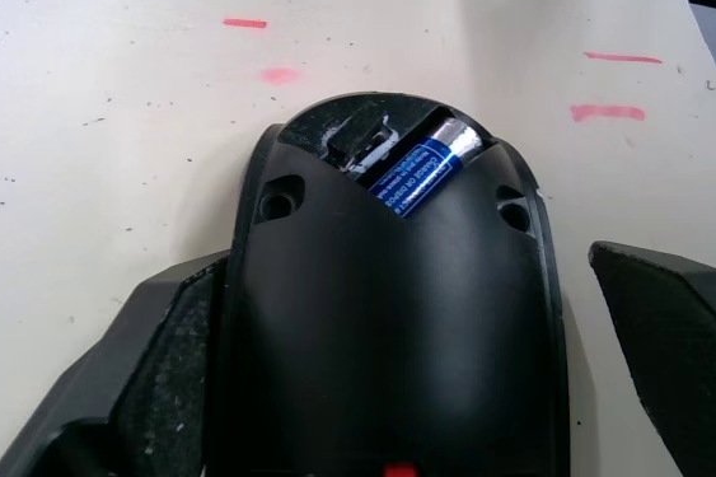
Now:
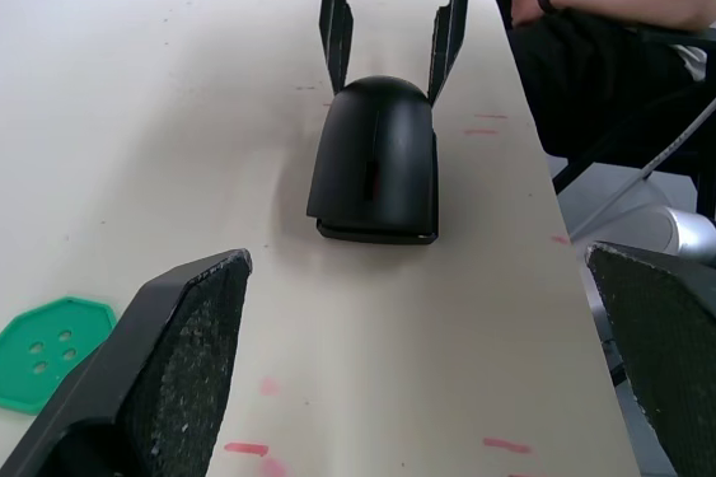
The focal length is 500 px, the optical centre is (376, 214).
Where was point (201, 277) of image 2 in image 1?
on the gripper
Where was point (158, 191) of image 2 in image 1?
out of view
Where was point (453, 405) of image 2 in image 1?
out of view
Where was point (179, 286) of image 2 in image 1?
on the gripper
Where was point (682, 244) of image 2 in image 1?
out of view
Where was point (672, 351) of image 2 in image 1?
on the gripper
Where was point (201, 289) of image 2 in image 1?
on the gripper
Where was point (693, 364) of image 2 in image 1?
on the gripper
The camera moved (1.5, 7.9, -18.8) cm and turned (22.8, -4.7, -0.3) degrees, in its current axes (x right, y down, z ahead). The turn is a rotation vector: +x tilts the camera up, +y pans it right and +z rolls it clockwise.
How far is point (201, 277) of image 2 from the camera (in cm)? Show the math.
Same point in image 1: it moves with the camera, so can't triangulate
Depth by eye ≈ 8.0 cm
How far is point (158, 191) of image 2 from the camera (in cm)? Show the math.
Same point in image 1: out of view, so can't triangulate
Depth by eye ≈ 26.6 cm
